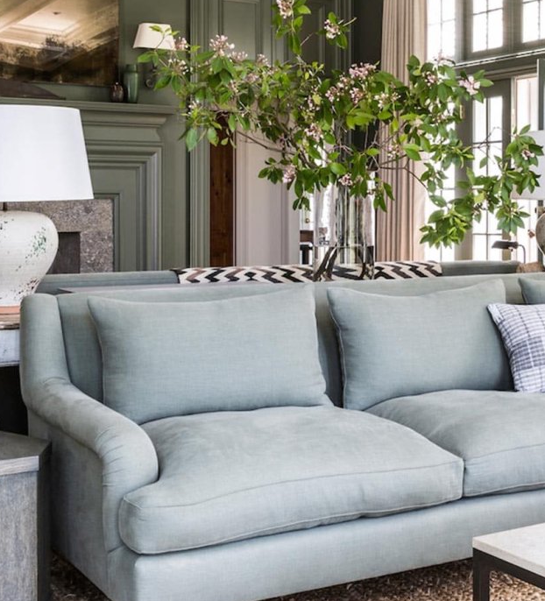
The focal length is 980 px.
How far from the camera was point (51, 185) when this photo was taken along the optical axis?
2788 millimetres

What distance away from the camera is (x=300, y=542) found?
2303 millimetres

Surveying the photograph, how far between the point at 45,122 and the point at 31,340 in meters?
0.63

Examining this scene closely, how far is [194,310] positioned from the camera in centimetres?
271

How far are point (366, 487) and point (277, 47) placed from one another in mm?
5814

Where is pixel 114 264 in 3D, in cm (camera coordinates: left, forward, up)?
(111, 685, 25)

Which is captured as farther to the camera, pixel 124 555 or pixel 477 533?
pixel 477 533

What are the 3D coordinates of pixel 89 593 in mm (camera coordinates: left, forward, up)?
(485, 2589, -778)

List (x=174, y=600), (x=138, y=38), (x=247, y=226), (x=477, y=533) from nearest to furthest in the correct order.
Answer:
(x=174, y=600), (x=477, y=533), (x=138, y=38), (x=247, y=226)

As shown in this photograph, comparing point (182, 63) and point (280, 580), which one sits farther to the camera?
point (182, 63)

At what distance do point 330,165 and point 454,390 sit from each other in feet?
2.63

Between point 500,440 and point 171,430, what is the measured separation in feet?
2.87

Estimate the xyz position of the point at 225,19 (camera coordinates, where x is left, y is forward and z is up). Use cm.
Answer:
(35, 740, 211)

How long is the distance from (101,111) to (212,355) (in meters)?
4.29

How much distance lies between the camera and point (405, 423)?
9.06 ft

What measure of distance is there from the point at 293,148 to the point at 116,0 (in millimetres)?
4158

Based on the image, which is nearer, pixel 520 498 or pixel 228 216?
pixel 520 498

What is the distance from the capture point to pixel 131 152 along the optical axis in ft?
22.4

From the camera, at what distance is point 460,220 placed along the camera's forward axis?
10.6ft

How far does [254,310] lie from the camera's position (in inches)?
110

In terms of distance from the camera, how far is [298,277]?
3732 millimetres

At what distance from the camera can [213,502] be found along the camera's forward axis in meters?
2.15

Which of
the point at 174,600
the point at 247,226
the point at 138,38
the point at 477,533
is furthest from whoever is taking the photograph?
the point at 247,226
